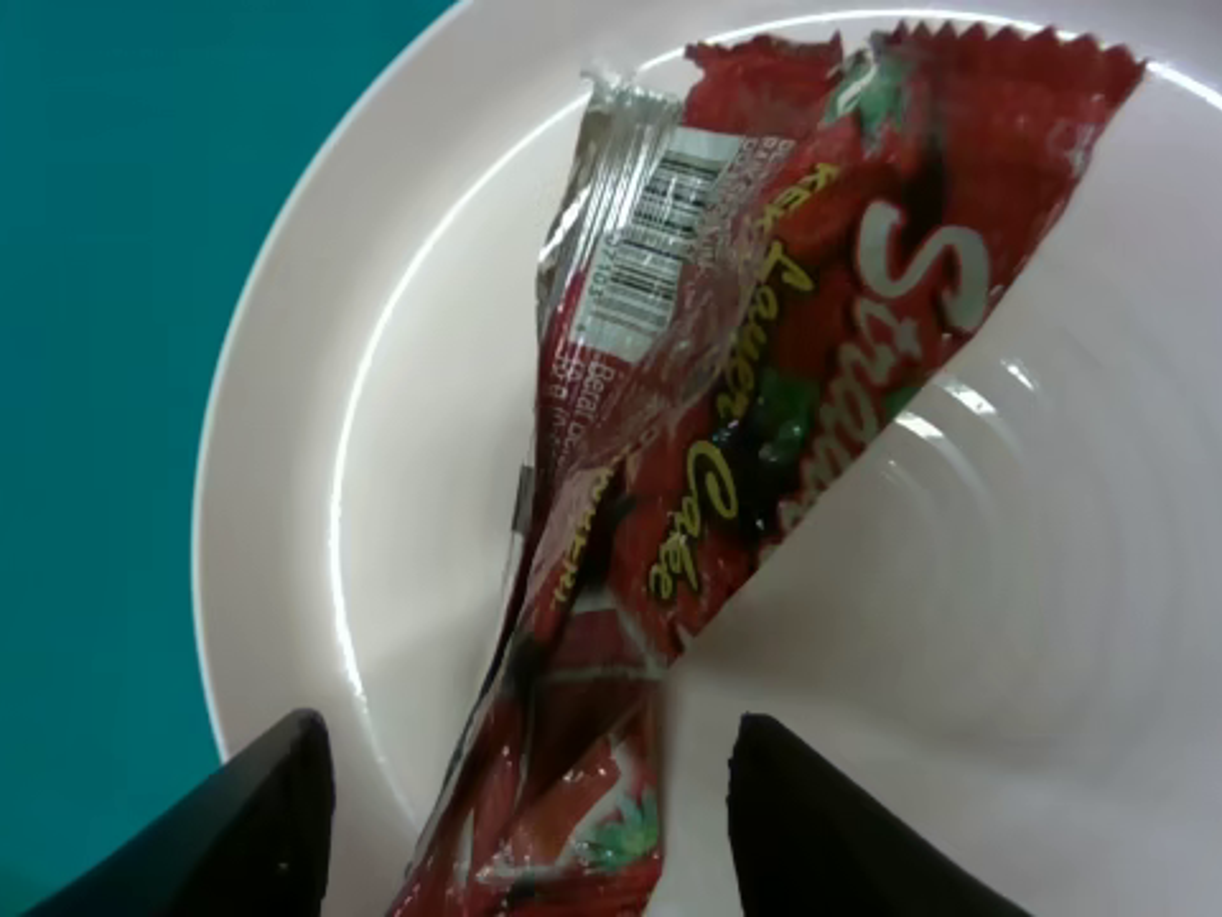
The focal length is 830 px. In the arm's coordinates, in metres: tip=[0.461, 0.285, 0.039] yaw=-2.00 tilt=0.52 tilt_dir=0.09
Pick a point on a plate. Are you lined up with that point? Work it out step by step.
Plate: at (1039, 622)
Spot straight below the gripper: (551, 727)
Offset right in the image: about 0.062 m
Offset up in the image: about 0.013 m
Image right, in the arm's axes = (cos(yaw), sin(yaw)) = (cos(-2.00), sin(-2.00)) = (-0.416, -0.909)
Image up, in the arm's axes = (-sin(yaw), cos(yaw)) = (0.909, -0.416)
Move = offset right * image right + offset up * image up = 0.062 * (-0.416, -0.909) + 0.013 * (0.909, -0.416) = (-0.014, -0.062) m
Target = tip + move = (0.461, 0.285) + (-0.014, -0.062) = (0.447, 0.223) m
Length of the move = sqrt((-0.014)^2 + (-0.062)^2) = 0.064 m
Lined up (within 0.02 m)? 0.064 >= 0.02, so no
